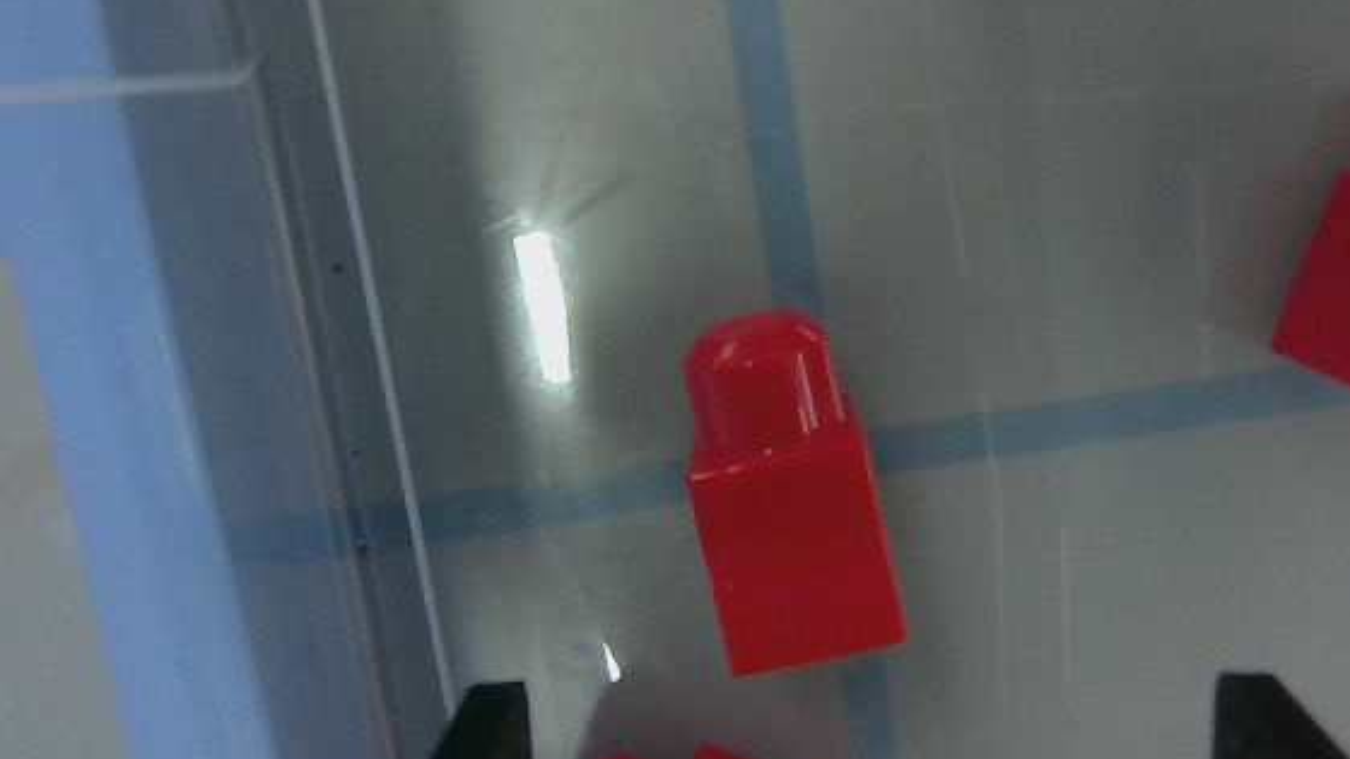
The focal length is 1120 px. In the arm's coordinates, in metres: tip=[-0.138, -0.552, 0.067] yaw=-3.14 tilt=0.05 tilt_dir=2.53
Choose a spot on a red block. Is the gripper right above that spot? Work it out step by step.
Red block: pixel (784, 490)
Where the gripper would land: (846, 619)
Gap right in the picture ≈ -0.010 m
Gap up in the picture ≈ 0.023 m
Picture right, in the arm's axes = (cos(yaw), sin(yaw)) = (cos(-3.14), sin(-3.14)) = (-1.000, -0.002)
Picture up, in the arm's axes = (-sin(yaw), cos(yaw)) = (0.002, -1.000)
Move = gap right × picture right + gap up × picture up = -0.010 × (-1.000, -0.002) + 0.023 × (0.002, -1.000) = (0.010, -0.023) m
Goal = tip + move = (-0.138, -0.552) + (0.010, -0.023) = (-0.128, -0.575) m
Distance to move = √(0.010² + (-0.023)²) = 0.025 m
Lined up (within 0.02 m)? 0.025 ≥ 0.02, so no
